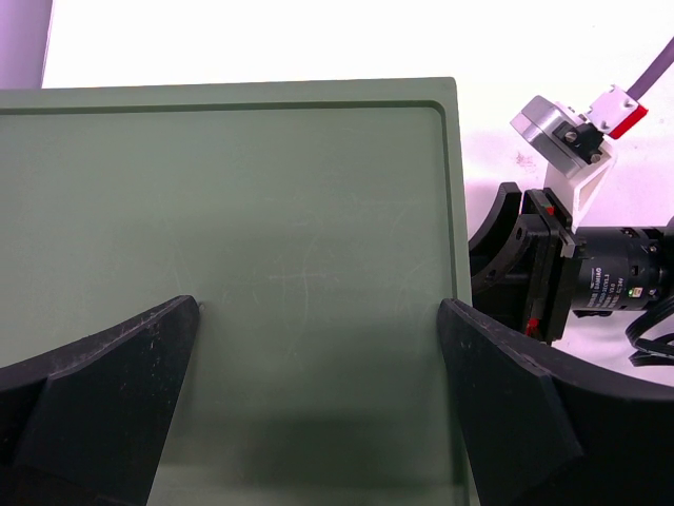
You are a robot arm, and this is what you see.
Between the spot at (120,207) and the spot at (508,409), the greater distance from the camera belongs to the spot at (120,207).
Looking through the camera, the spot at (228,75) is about 421 millimeters away.
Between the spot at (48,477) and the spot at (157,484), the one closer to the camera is the spot at (48,477).
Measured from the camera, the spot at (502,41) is 415 millimeters away.
